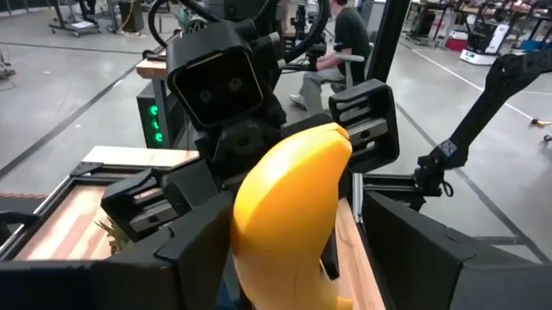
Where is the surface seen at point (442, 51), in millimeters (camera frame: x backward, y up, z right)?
(-6142, 2362, 3643)

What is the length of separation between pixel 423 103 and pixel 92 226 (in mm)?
4144

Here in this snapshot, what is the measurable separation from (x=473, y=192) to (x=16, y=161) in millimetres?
3696

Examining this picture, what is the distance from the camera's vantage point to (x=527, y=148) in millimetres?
3049

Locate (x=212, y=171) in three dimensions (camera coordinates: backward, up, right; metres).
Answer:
(-0.169, -0.009, -0.039)

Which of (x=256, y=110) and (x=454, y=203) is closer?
(x=256, y=110)

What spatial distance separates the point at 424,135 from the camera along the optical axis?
3.040m

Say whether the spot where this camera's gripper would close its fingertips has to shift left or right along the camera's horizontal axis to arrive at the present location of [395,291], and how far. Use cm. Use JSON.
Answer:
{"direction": "right", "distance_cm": 2.6}

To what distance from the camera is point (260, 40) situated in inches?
6.43

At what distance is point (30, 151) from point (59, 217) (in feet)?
7.487

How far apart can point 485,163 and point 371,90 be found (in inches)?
127.00

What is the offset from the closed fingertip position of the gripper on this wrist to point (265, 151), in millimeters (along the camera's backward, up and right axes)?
(-72, 23, -18)

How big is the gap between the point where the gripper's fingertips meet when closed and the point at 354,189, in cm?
65.9

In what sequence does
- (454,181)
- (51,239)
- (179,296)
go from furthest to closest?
(454,181), (51,239), (179,296)

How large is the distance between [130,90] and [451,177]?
368.3cm

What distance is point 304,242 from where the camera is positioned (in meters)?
0.085

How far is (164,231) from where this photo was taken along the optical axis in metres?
0.072

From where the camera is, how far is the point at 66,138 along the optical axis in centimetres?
250.2

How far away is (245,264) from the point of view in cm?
9.1

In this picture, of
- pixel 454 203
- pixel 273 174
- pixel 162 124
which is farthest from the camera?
pixel 454 203

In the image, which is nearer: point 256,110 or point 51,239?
point 256,110

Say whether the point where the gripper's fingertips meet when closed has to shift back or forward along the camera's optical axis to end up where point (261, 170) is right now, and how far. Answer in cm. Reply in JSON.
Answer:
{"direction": "back", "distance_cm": 2.3}

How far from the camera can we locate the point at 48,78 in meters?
3.580

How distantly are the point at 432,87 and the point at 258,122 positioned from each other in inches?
200.88

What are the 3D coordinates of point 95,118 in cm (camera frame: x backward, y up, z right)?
(-283.9, 40.1, -186.9)

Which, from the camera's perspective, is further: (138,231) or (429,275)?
(138,231)

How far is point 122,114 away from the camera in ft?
9.705
